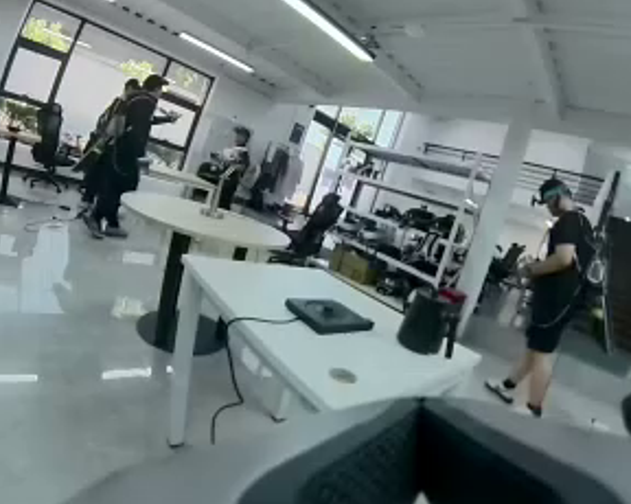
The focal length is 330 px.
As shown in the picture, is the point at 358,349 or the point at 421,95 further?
the point at 421,95

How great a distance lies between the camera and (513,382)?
7.225 feet

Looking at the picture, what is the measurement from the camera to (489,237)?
3.237 meters

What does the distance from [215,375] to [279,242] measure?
811 millimetres

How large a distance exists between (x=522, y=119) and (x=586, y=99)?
755 mm

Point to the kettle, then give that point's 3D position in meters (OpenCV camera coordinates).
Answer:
(426, 321), at (0.282, 0.185, 0.822)

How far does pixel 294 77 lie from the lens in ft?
15.879

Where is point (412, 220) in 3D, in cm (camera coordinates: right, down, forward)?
(104.4, -34.6, 346.3)

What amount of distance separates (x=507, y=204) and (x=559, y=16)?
2013 millimetres

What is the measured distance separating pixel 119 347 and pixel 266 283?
1239 mm

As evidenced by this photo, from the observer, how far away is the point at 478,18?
77.58 inches

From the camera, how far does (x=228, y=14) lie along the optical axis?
372.3cm

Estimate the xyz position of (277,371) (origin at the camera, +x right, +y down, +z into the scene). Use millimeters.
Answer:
(-80, 232, 647)

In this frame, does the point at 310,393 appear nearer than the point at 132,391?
Yes

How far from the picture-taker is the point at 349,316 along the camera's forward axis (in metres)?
0.905

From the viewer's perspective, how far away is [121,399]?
141.4cm

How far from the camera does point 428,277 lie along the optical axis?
3231mm

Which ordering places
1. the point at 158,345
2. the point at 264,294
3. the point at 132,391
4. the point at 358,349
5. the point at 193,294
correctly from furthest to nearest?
the point at 158,345 > the point at 132,391 > the point at 193,294 > the point at 264,294 > the point at 358,349

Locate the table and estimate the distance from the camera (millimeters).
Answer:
[279,334], 745 millimeters
